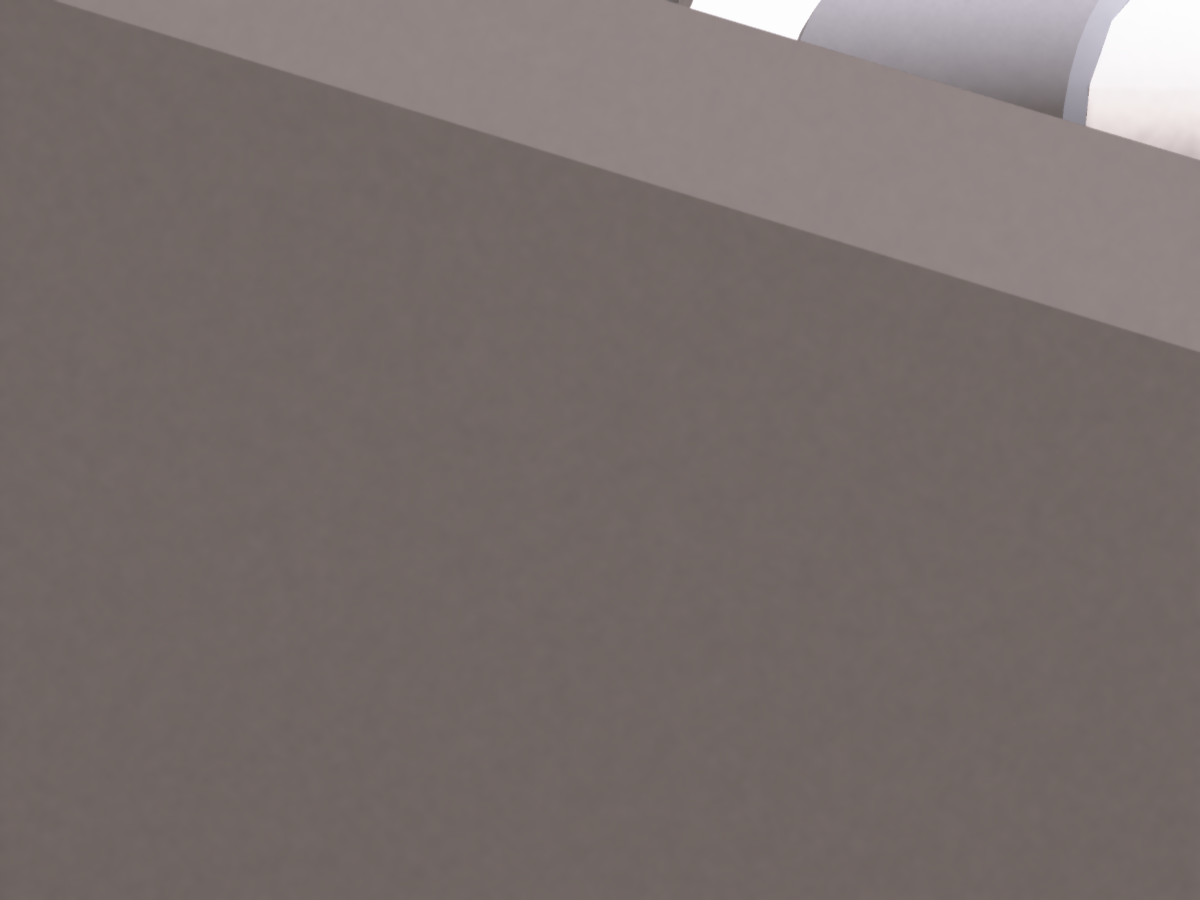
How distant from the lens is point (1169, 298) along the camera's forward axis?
1.449ft

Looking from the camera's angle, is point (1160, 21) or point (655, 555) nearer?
point (655, 555)

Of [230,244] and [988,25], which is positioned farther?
[988,25]

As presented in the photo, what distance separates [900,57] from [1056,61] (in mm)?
32

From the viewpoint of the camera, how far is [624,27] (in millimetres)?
458

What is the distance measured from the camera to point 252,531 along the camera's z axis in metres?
0.549

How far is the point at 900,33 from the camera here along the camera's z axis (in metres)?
0.878

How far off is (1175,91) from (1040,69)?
2.7 cm

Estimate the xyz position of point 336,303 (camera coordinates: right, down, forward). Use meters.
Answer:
(-0.027, -0.015, 0.493)

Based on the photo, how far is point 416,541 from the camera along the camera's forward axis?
535 millimetres

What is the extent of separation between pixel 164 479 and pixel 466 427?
0.175ft

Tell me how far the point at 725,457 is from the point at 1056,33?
1.259 ft

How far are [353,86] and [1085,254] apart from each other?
2.82 inches

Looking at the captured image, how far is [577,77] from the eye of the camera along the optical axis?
1.492 ft

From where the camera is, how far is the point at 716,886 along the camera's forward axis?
58.9 cm

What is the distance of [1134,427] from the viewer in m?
0.455

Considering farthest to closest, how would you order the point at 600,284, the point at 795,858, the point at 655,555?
the point at 795,858, the point at 655,555, the point at 600,284

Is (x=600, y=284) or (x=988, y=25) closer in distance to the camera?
(x=600, y=284)

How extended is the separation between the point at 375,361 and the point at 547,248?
0.132ft

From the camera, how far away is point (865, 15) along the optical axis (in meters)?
0.885

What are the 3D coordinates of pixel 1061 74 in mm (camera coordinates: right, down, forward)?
(83, -68, 855)

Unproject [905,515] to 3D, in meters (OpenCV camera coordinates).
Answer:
(0.031, 0.007, 0.487)

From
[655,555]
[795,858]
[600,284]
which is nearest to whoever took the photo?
[600,284]
